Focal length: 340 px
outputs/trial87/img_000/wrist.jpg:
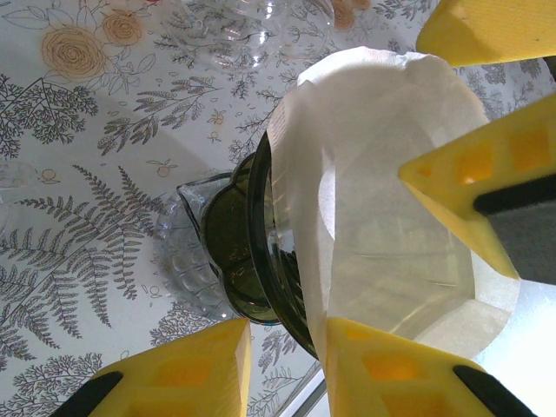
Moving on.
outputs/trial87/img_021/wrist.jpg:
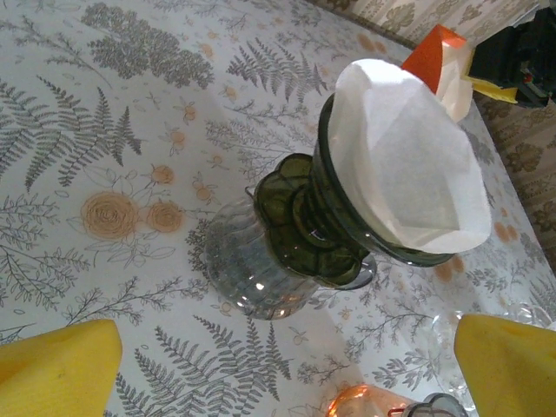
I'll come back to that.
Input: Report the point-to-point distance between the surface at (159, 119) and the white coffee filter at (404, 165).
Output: The distance is about 22.5 cm.
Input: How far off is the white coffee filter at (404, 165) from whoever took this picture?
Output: Around 21.0 cm.
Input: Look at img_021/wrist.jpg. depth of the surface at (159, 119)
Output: Somewhere near 31.5 cm.
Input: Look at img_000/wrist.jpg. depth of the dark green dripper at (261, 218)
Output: Estimated at 9.8 cm.
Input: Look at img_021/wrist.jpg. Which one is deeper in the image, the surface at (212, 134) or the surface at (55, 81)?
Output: Probably the surface at (212, 134).
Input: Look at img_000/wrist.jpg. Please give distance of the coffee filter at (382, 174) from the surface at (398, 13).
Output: Estimated: 35.8 cm.
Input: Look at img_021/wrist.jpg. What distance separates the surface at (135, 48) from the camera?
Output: That's 33.2 cm.
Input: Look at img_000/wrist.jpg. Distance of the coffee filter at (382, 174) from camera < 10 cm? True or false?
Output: False
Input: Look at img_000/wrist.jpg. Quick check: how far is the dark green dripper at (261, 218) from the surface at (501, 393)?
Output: Straight line: 6.6 cm.
